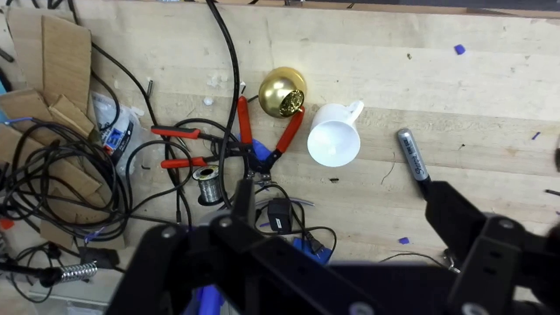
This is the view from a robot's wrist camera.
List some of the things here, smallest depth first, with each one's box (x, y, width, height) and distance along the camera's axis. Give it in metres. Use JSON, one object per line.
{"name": "gold metallic cup", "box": [258, 67, 48, 51], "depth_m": 0.441}
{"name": "white mug", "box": [307, 101, 57, 66], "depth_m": 0.447}
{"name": "brown cardboard piece", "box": [4, 7, 69, 85], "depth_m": 0.488}
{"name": "brown cardboard piece", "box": [42, 16, 49, 98], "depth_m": 0.492}
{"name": "gray marker", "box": [397, 128, 34, 72], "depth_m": 0.499}
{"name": "brown cardboard piece", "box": [0, 89, 60, 56], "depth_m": 0.527}
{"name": "red handled pliers", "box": [151, 126, 92, 42], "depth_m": 0.536}
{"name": "brown cardboard piece", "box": [49, 95, 45, 43], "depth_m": 0.537}
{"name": "solder wire spool", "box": [193, 165, 30, 41], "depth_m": 0.544}
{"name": "black power adapter", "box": [267, 198, 26, 34], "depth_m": 0.557}
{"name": "red handled pliers", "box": [237, 95, 68, 91], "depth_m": 0.563}
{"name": "black cable", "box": [0, 119, 192, 123], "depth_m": 0.574}
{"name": "brown cardboard piece", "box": [0, 124, 101, 72], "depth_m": 0.598}
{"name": "metal spring", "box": [58, 262, 40, 21], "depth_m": 0.740}

